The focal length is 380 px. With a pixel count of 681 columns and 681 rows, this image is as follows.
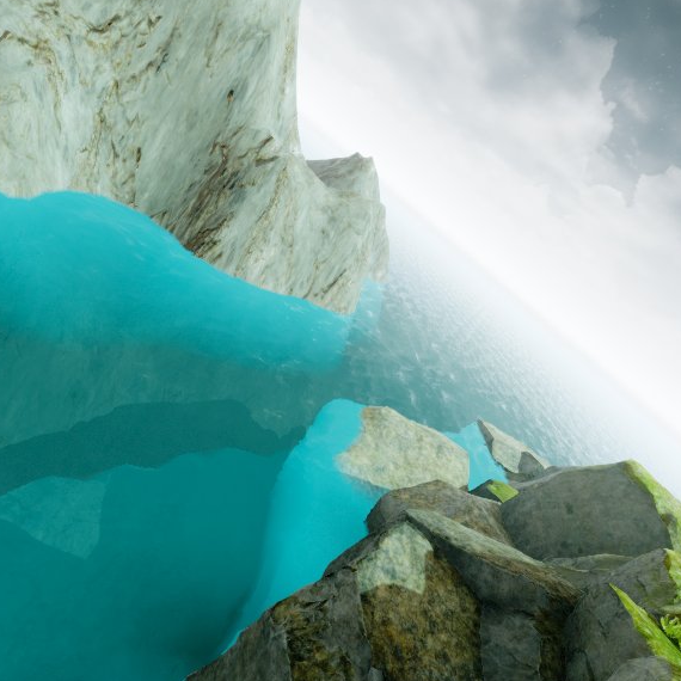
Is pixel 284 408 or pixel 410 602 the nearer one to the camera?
pixel 410 602

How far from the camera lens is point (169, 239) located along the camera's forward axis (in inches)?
737

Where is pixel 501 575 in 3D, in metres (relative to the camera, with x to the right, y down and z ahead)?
(2.86, 4.18, 7.00)

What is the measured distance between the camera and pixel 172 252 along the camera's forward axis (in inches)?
731

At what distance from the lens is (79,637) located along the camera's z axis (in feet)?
30.3

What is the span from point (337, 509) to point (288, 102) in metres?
22.4

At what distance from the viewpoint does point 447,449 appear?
18.5m

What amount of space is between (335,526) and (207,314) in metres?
12.5

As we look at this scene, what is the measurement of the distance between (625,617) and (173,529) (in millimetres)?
11907

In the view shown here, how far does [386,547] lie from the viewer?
680 cm

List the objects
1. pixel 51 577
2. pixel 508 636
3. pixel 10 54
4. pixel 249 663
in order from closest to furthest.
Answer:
pixel 249 663 < pixel 508 636 < pixel 51 577 < pixel 10 54

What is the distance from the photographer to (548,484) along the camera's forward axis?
1352cm

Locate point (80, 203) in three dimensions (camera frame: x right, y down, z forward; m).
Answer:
(-11.49, -6.04, 16.47)

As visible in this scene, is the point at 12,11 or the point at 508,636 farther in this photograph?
the point at 12,11

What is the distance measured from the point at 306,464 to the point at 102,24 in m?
19.3

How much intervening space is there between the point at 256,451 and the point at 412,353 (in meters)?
37.5

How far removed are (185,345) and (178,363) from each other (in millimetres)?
1009

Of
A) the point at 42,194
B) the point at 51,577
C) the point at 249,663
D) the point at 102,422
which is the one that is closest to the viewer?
the point at 249,663

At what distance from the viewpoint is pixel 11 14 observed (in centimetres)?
1263

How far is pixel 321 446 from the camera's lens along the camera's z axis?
1502 cm

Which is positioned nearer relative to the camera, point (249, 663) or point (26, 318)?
point (249, 663)

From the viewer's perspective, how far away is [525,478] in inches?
926

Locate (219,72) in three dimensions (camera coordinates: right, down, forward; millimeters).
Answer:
(-5592, -12330, 17148)
